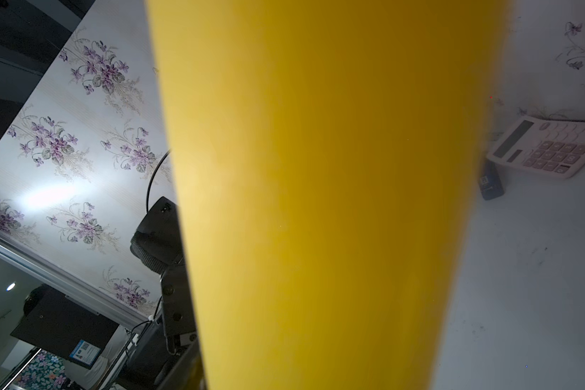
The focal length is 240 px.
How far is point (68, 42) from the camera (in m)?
0.545
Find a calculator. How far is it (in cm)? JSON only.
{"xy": [549, 147], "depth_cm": 49.6}
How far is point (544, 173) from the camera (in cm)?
48.8
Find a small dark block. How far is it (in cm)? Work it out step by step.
Pixel: (490, 183)
Opposite edges: (483, 163), (494, 198)
Span in pixels = sqrt((494 - 483)^2 + (198 - 163)^2) = 37 px
Actual span: about 8.0 cm
Depth = focal length * actual span / span in pixels = 240 * 8.0 / 37 = 51.9 cm
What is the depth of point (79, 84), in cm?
56.7
